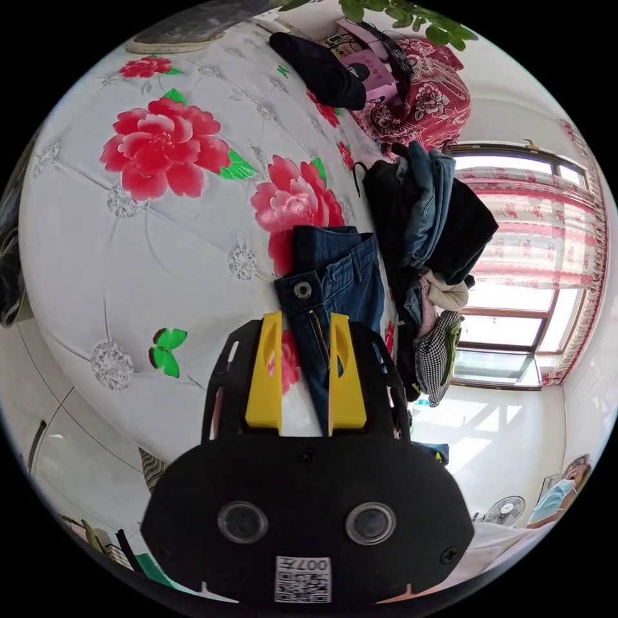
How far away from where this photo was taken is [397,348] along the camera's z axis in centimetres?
79.8

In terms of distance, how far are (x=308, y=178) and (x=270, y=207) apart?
0.107 metres

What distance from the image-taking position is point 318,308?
21.0 centimetres

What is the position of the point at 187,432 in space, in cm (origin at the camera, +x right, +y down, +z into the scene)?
(-11.0, 10.7, 11.6)

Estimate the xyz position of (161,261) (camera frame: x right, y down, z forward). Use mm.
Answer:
(-115, -40, 107)

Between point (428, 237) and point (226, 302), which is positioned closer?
point (226, 302)

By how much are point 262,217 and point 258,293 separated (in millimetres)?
88

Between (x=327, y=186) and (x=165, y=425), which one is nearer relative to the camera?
(x=165, y=425)

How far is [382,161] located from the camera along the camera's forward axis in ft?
1.314

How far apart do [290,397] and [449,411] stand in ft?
9.323

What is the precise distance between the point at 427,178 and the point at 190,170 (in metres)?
0.492

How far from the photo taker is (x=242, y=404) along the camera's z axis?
65 millimetres

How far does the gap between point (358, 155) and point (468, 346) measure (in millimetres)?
3022

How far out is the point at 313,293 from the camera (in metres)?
0.205

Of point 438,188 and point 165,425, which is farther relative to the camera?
point 438,188

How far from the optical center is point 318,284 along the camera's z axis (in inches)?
7.97

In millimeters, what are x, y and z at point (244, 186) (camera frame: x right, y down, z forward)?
(-72, -139, 162)

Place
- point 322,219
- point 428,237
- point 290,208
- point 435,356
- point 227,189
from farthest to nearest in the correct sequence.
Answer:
point 435,356, point 428,237, point 322,219, point 290,208, point 227,189

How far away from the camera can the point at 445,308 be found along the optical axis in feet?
2.080

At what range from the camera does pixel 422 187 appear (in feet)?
1.102

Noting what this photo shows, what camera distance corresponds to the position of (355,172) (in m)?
0.383

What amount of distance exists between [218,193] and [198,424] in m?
0.219

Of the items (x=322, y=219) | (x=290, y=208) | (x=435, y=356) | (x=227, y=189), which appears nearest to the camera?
(x=227, y=189)
